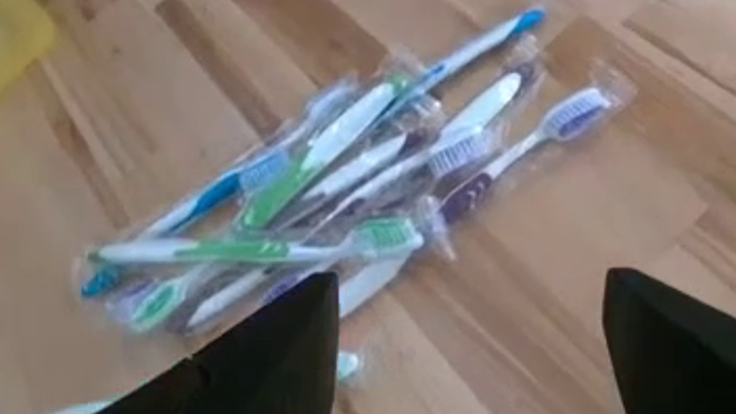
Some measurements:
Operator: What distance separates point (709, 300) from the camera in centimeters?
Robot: The camera is 26.0 cm from point (709, 300).
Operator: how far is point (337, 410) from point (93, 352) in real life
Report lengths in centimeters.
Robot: 14.6 cm or so.
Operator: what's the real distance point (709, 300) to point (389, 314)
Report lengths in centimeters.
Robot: Around 13.5 cm.
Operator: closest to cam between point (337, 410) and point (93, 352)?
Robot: Point (337, 410) is closer.
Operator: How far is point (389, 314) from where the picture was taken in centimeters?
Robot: I'd say 31.1 cm.
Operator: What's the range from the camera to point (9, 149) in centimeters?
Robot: Estimated at 46.9 cm.
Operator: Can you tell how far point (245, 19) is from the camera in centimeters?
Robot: I'd say 43.8 cm.
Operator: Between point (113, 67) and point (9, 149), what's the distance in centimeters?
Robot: Around 8.8 cm, point to point.
